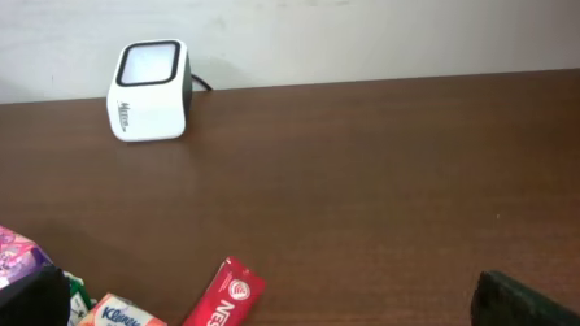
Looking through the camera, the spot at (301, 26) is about 58 centimetres away.
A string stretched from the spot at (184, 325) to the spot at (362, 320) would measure 12 centimetres.
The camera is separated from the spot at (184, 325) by 28 centimetres.
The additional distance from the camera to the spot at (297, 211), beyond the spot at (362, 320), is 10 centimetres.
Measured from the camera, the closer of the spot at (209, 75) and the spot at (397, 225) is the spot at (397, 225).
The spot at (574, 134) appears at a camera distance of 47 centimetres.
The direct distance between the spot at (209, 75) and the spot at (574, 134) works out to 47 centimetres.
